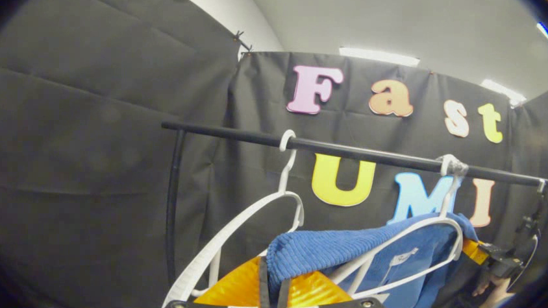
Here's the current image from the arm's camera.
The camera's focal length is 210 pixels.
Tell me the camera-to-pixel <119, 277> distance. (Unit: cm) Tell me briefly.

It's roughly 51.8 cm from the lens.

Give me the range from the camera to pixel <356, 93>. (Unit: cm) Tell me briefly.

104.6 cm, roughly.

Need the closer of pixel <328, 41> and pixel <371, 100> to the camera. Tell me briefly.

Closer: pixel <371, 100>

